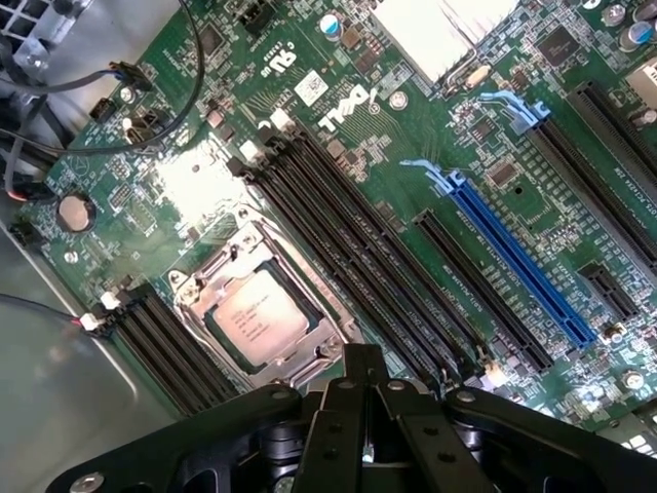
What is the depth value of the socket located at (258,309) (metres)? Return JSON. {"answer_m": 0.208}
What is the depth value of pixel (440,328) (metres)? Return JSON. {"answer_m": 0.192}
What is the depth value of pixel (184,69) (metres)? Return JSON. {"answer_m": 0.202}
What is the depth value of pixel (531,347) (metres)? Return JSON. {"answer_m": 0.179}
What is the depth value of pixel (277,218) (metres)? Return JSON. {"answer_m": 0.202}
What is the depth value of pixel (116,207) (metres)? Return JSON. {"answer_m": 0.226}
